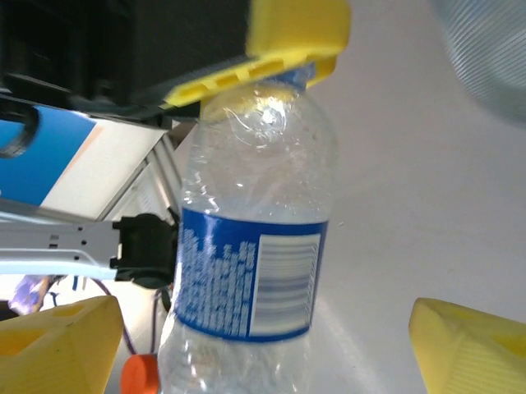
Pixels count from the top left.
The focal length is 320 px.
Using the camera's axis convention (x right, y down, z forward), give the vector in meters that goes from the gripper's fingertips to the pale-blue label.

(-0.006, -0.009, 0.007)

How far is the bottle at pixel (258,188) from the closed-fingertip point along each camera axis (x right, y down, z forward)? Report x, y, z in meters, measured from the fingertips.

(-0.002, -0.036, 0.009)

